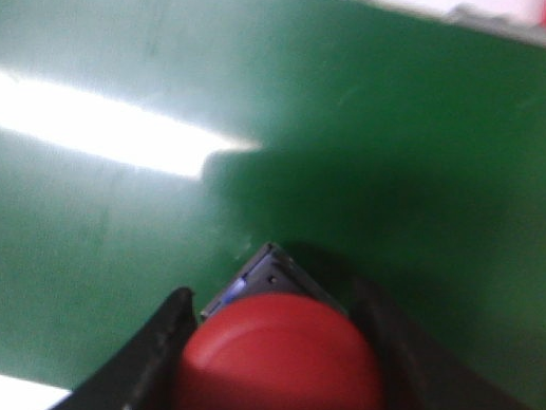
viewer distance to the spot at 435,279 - 17.9 centimeters
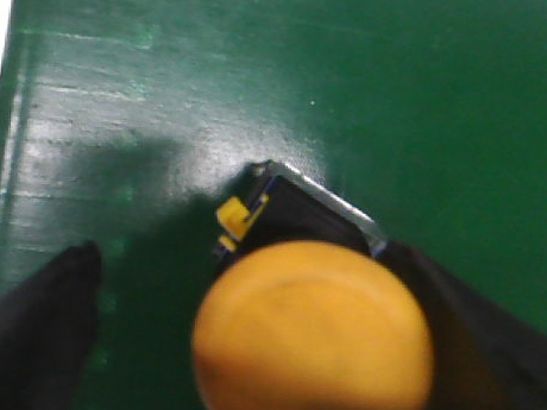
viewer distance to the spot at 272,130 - 16.9 centimeters
